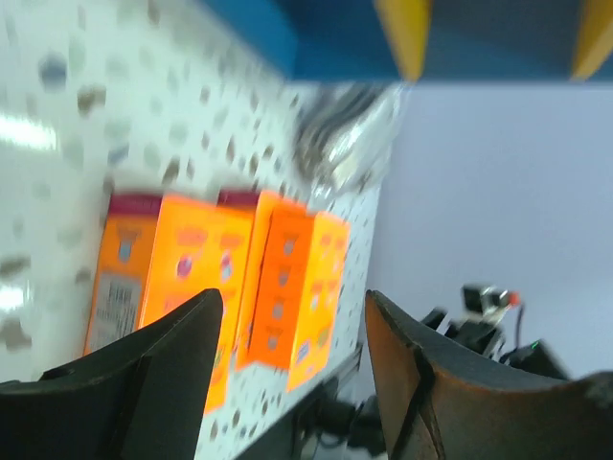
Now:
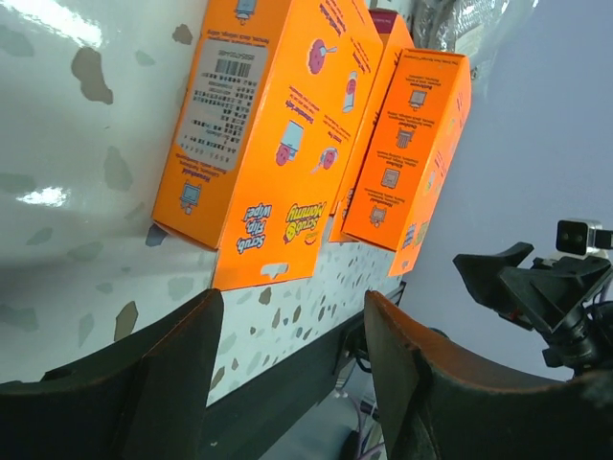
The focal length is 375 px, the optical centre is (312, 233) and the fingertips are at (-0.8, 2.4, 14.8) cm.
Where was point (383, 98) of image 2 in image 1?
[263, 250]
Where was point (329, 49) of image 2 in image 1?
[195, 255]
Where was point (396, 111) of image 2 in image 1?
[274, 259]
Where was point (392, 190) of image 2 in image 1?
[280, 320]
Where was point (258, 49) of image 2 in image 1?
[134, 282]
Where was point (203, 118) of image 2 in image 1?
[104, 329]
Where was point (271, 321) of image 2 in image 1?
[209, 434]
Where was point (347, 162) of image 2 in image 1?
[238, 310]
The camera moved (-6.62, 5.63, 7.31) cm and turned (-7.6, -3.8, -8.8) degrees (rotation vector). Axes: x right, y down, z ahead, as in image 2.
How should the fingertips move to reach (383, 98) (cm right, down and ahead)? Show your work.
Same point in image 1: (263, 250)
Lens distortion: small
Corrected for the turn = (263, 250) rotated by (7.6, 3.8, 8.8) degrees = (290, 195)
Shift in y = 195 − 98 = 97 px
Pixels from centre = 195 − 233 = -38 px
Depth = (focal length × move down − pixels from centre × move ahead) ÷ shift = (375 × 5.63 − (-38) × 7.31) ÷ 97 = (2111.25 − (-277.78)) ÷ 97 = 2389.03 ÷ 97 = 24.6 cm
Right of the camera = (x − centre x) × depth ÷ focal length = (383 − 312) × 24.6 ÷ 375 = 4.7 cm
Down from the camera = (y − centre y) × depth ÷ focal length = (98 − 233) × 24.6 ÷ 375 = -8.9 cm
From the fingertips = (right, down, depth) − fingertips = (4.7, -8.9, 24.6) − (-0.8, 2.4, 14.8) = (5.5, -11.3, 9.8) cm
Between the fingers? no
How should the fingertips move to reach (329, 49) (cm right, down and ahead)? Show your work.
Same point in image 1: (195, 255)
Lens distortion: small
Corrected for the turn = (195, 255) rotated by (7.6, 3.8, 8.8) degrees = (223, 189)
Shift in y = 189 − 49 = 140 px
Pixels from centre = 189 − 233 = -44 px
Depth = (focal length × move down − pixels from centre × move ahead) ÷ shift = (375 × 5.63 − (-44) × 7.31) ÷ 140 = (2111.25 − (-321.64)) ÷ 140 = 2432.89 ÷ 140 = 17.4 cm
Right of the camera = (x − centre x) × depth ÷ focal length = (329 − 312) × 17.4 ÷ 375 = 0.8 cm
Down from the camera = (y − centre y) × depth ÷ focal length = (49 − 233) × 17.4 ÷ 375 = -8.5 cm
From the fingertips = (right, down, depth) − fingertips = (0.8, -8.5, 17.4) − (-0.8, 2.4, 14.8) = (1.6, -10.9, 2.6) cm
Between the fingers? no
